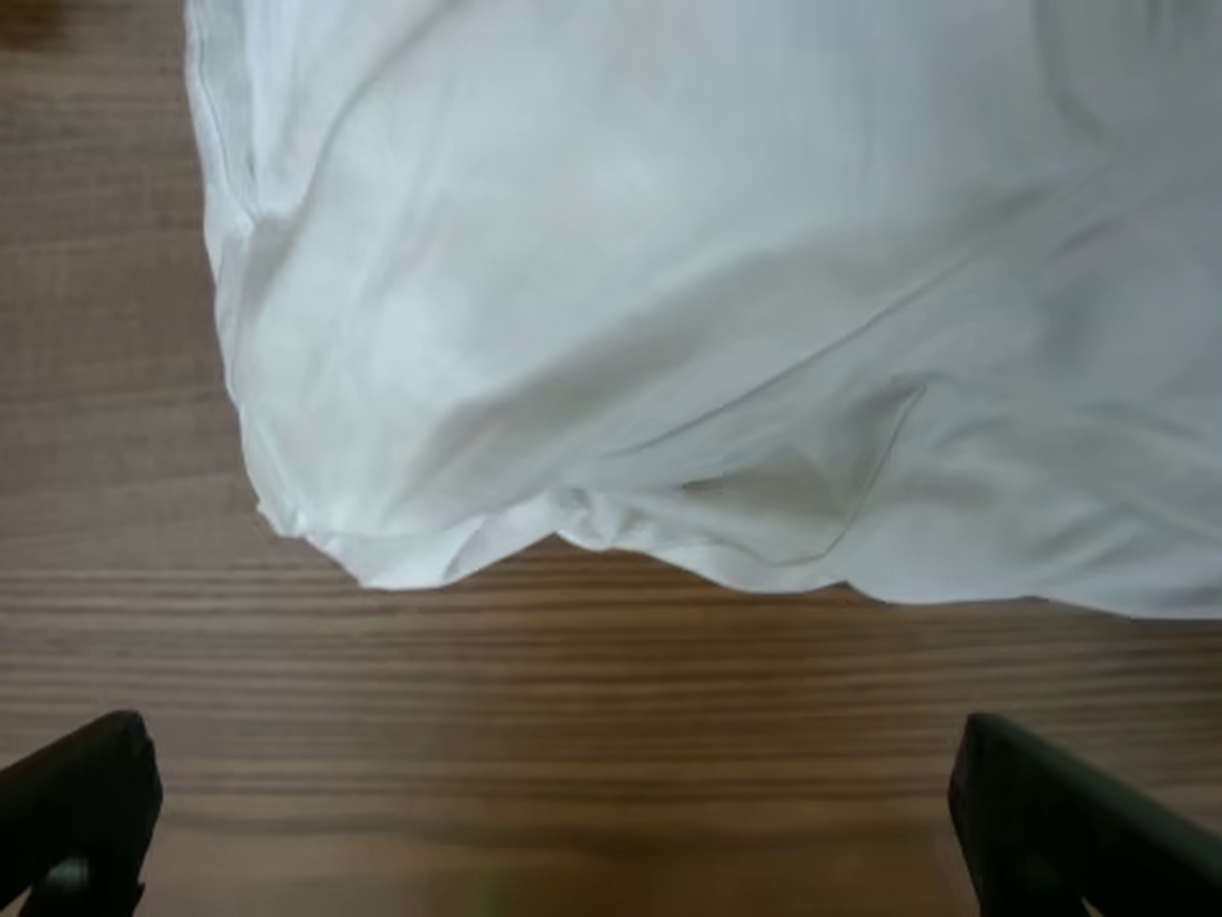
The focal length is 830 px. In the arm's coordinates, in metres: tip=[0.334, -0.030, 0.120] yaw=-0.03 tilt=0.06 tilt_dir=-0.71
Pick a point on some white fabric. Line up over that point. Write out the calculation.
White fabric: pixel (800, 294)
Going straight down, the gripper lands at: (537, 354)
Error right in the image ≈ 0.067 m
Error up in the image ≈ 0.013 m
Image right, in the arm's axes = (cos(yaw), sin(yaw)) = (cos(-0.03), sin(-0.03)) = (1.000, -0.030)
Image up, in the arm's axes = (-sin(yaw), cos(yaw)) = (0.030, 1.000)
Move = error right × image right + error up × image up = 0.067 × (1.000, -0.030) + 0.013 × (0.030, 1.000) = (0.067, 0.011) m
Goal = tip + move = (0.334, -0.030) + (0.067, 0.011) = (0.401, -0.019) m
Length of the move = √(0.067² + 0.011²) = 0.068 m
Lined up before the move (within 0.02 m)? 0.068 ≥ 0.02, so no
